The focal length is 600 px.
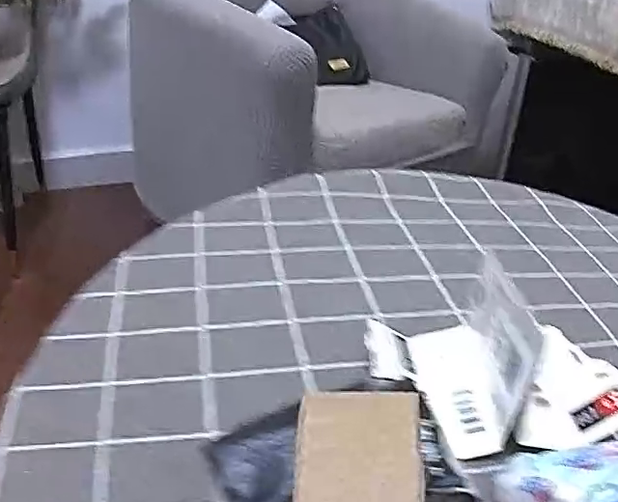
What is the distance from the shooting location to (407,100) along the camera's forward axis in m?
1.255

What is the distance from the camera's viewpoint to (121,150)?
164.1cm

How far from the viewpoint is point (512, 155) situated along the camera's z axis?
1.574 m

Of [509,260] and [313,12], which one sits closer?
[509,260]

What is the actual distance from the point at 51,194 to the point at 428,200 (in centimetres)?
148.0

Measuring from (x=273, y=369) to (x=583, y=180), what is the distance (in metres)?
1.643

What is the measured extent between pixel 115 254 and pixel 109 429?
1.183m

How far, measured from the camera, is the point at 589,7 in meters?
1.222

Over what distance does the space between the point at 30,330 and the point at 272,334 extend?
983 mm

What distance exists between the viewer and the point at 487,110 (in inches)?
50.99

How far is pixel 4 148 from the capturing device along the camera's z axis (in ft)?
3.751

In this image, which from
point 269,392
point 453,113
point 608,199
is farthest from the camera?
point 608,199

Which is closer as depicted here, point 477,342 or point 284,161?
point 477,342

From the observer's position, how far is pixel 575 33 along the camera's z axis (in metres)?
1.285

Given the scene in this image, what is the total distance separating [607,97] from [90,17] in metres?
1.422

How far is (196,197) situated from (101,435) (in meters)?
0.908

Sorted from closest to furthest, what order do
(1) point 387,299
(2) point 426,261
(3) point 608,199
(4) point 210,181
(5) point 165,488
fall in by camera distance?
(5) point 165,488
(1) point 387,299
(2) point 426,261
(4) point 210,181
(3) point 608,199

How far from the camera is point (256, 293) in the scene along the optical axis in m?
0.288

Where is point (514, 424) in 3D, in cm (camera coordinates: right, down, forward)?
(7.6, 6.2, 20.2)

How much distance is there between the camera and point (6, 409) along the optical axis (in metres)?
0.210

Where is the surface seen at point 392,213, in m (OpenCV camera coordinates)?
(0.053, -0.024, 0.377)

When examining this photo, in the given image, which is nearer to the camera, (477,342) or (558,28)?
(477,342)

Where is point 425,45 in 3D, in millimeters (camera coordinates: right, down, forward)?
(256, -487, 1311)
